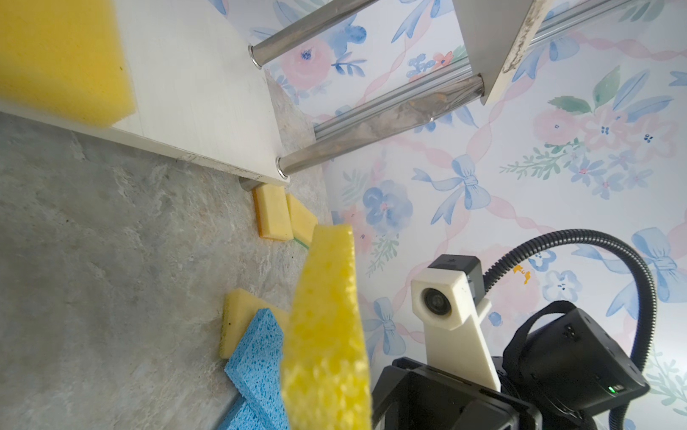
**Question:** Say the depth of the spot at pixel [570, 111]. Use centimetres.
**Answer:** roughly 71.5 cm

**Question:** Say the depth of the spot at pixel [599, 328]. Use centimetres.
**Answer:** roughly 22.6 cm

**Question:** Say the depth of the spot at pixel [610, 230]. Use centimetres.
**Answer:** roughly 63.8 cm

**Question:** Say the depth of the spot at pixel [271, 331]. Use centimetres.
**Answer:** roughly 31.8 cm

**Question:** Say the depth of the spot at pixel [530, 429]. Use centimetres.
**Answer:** roughly 16.5 cm

